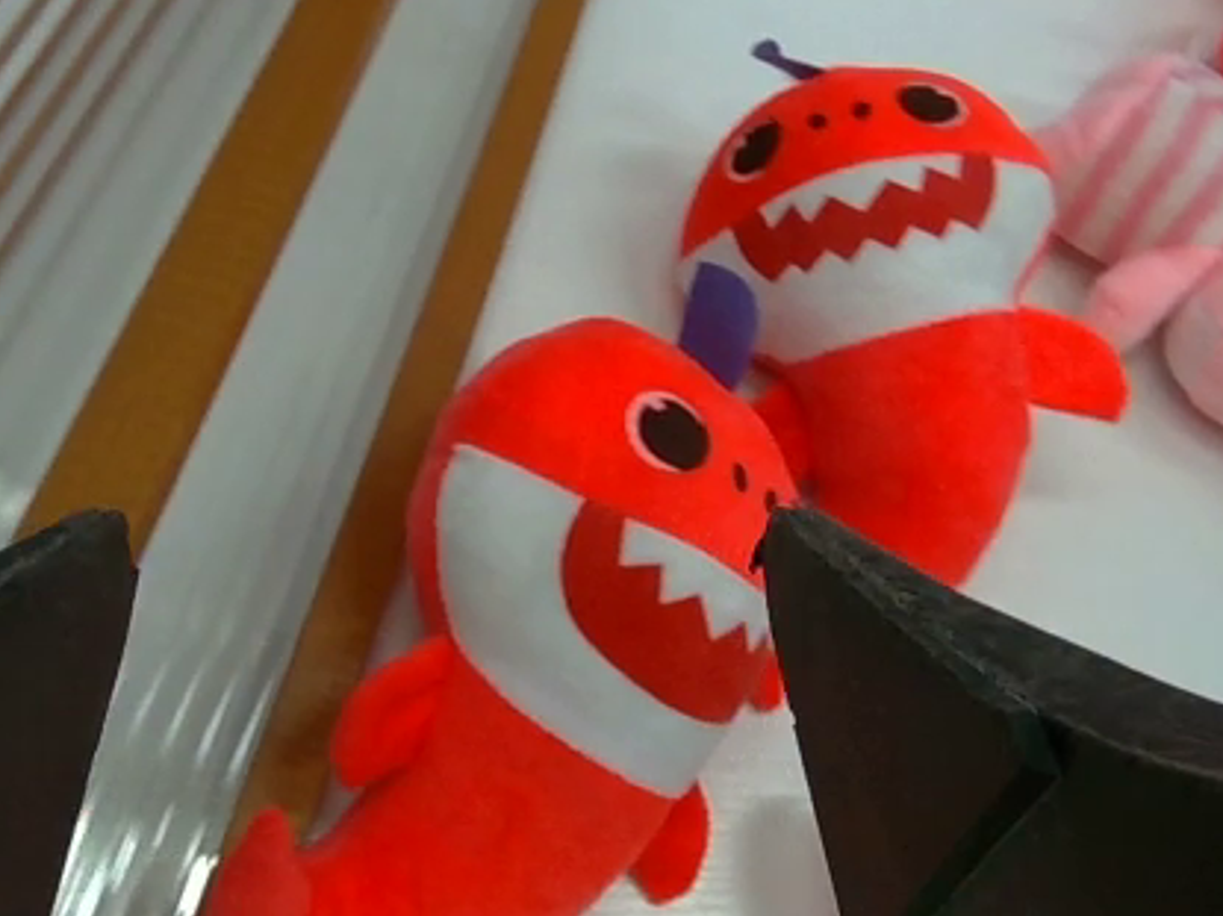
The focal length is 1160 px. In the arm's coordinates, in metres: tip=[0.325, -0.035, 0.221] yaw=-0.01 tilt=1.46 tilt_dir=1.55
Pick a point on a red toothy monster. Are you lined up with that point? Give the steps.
Red toothy monster: pixel (543, 784)
Going straight down, the gripper lands at: (360, 819)
Offset right in the picture ≈ 0.044 m
Offset up in the picture ≈ 0.006 m
Picture right, in the arm's axes = (cos(yaw), sin(yaw)) = (cos(-0.01), sin(-0.01)) = (1.000, -0.010)
Picture up, in the arm's axes = (-sin(yaw), cos(yaw)) = (0.010, 1.000)
Move = offset right * picture right + offset up * picture up = 0.044 * (1.000, -0.010) + 0.006 * (0.010, 1.000) = (0.044, 0.006) m
Target = tip + move = (0.325, -0.035) + (0.044, 0.006) = (0.369, -0.029) m
Length of the move = sqrt(0.044^2 + 0.006^2) = 0.044 m
Lined up (within 0.02 m)? 0.044 >= 0.02, so no
